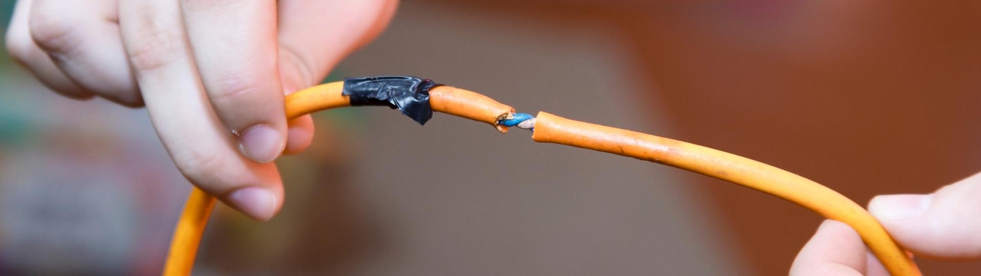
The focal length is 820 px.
Prompt: The black electrical tape — real length, in millimeters? Roughly is fine. Tell me briefly.
Response: It's 25 millimeters long.

